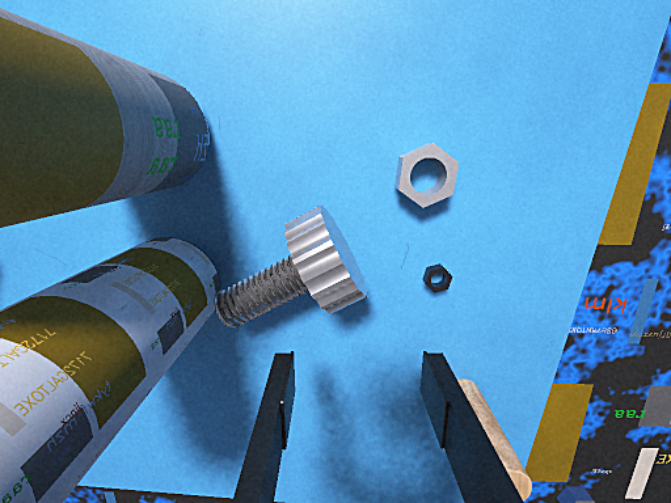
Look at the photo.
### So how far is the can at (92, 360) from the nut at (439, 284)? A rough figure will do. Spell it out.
One hundred fifty-three millimetres

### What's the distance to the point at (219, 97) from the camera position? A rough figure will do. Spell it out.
One hundred sixty-three millimetres

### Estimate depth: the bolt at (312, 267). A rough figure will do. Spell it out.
One hundred thirty-eight millimetres

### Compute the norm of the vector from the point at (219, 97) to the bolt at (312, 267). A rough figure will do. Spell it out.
Ninety-six millimetres

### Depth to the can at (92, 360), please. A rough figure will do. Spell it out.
Ninety-six millimetres

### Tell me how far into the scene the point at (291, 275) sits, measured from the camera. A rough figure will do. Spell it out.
One hundred fifty-six millimetres

